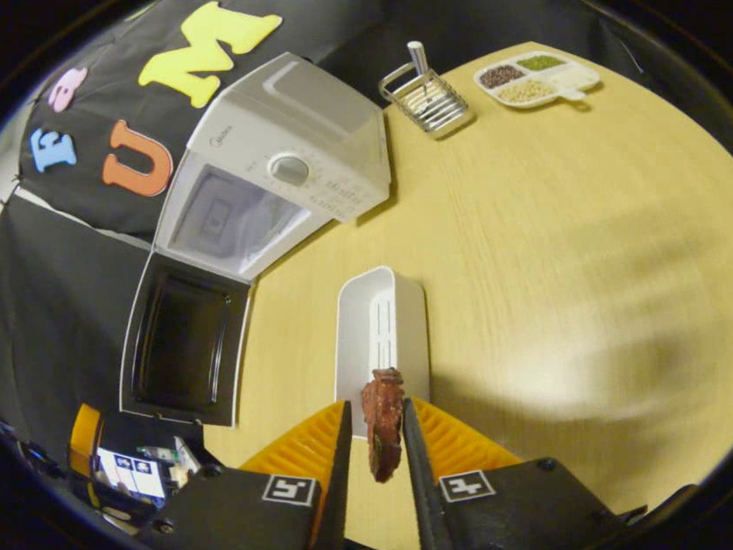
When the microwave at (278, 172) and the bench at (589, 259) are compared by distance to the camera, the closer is the bench.
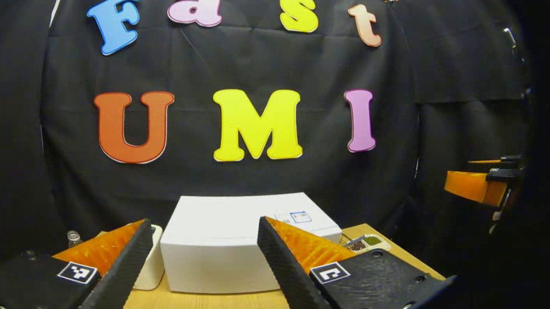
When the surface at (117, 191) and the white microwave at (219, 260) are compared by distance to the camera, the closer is the white microwave at (219, 260).
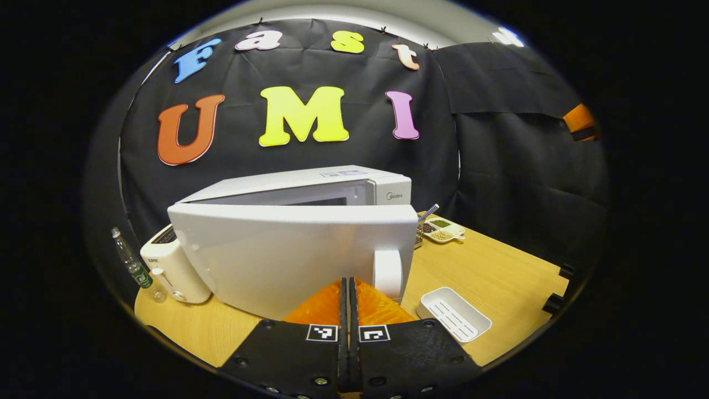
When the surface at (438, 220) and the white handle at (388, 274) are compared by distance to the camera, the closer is the white handle at (388, 274).
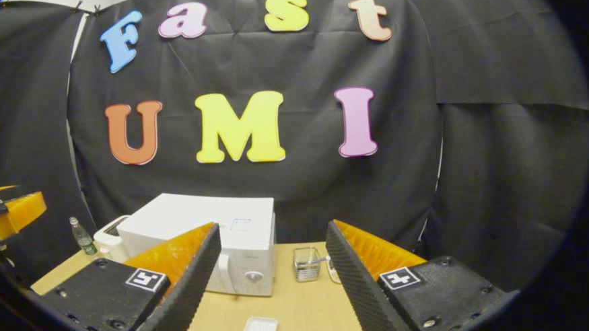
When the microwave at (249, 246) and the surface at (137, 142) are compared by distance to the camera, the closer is the microwave at (249, 246).
